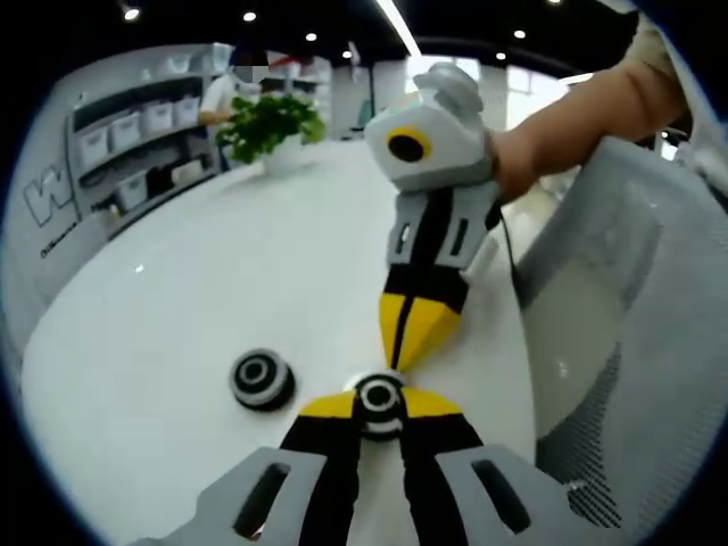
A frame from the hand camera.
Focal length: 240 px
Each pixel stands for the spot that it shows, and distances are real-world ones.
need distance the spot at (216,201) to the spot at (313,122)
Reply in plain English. As the crow flies, the spot at (216,201) to the spot at (313,122) is 381 mm.
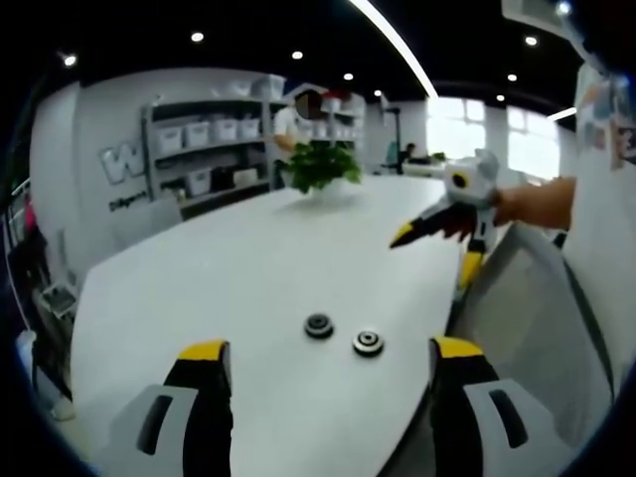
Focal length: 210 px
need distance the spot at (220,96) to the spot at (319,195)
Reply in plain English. As the crow flies, the spot at (220,96) to the spot at (319,195) is 1837 mm.
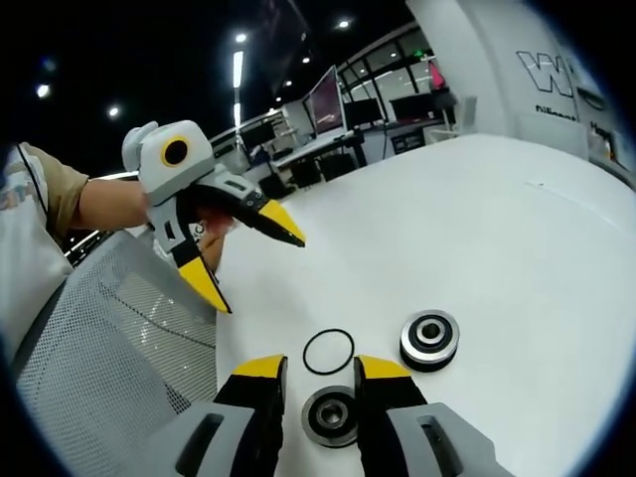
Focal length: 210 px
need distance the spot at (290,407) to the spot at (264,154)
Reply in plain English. As the crow flies, the spot at (290,407) to the spot at (264,154) is 3558 mm.
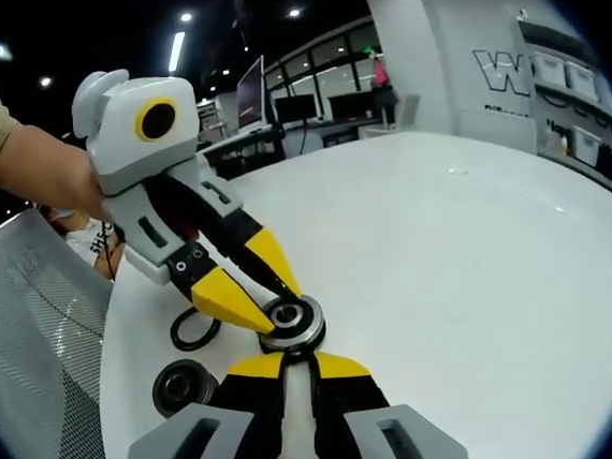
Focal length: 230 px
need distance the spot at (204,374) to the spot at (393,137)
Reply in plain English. As the crow flies, the spot at (204,374) to the spot at (393,137) is 932 mm.
